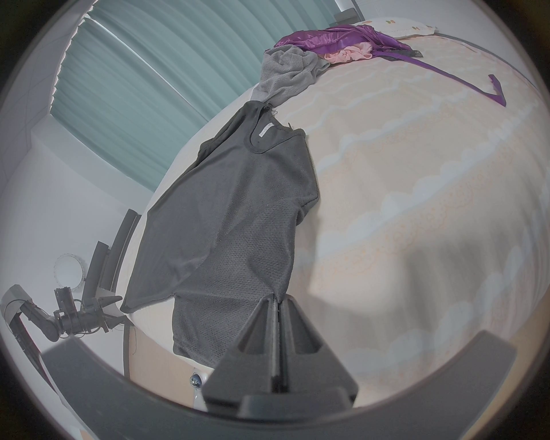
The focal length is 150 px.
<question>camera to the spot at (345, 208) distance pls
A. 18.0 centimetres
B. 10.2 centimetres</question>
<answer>B</answer>
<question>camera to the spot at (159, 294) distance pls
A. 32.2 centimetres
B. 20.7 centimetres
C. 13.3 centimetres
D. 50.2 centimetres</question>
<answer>B</answer>
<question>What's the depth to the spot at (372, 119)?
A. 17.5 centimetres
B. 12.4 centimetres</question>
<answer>B</answer>
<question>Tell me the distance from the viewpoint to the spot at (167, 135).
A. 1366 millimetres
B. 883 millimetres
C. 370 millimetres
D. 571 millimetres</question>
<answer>A</answer>
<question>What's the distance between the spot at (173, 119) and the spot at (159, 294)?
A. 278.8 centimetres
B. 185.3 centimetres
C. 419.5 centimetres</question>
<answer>B</answer>
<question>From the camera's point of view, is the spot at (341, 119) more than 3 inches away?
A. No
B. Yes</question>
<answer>B</answer>
